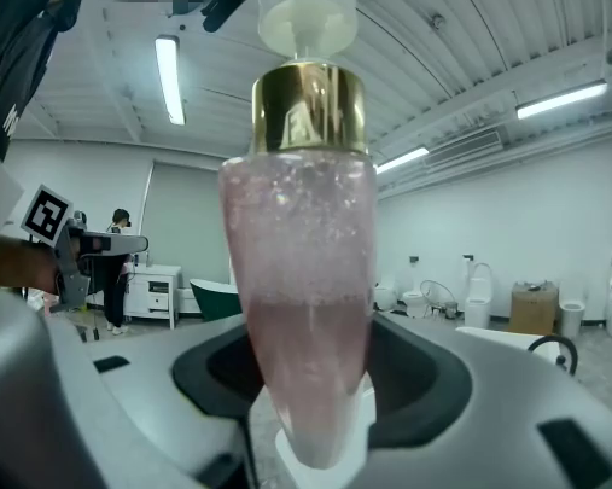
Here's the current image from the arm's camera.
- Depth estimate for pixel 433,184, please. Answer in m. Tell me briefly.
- The distance from the camera to pixel 433,184 is 3.08 m.
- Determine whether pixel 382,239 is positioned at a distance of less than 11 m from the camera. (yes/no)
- yes
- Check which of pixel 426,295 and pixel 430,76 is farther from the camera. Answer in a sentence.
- Of pixel 426,295 and pixel 430,76, the camera is farther from pixel 426,295.
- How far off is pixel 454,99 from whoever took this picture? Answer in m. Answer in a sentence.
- The distance between the camera and pixel 454,99 comes out to 1.32 m.
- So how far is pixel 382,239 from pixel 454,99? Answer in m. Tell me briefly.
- As the crow flies, pixel 382,239 to pixel 454,99 is 3.47 m.
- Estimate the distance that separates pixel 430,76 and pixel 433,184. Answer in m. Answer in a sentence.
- The real-world distance between pixel 430,76 and pixel 433,184 is approximately 2.39 m.
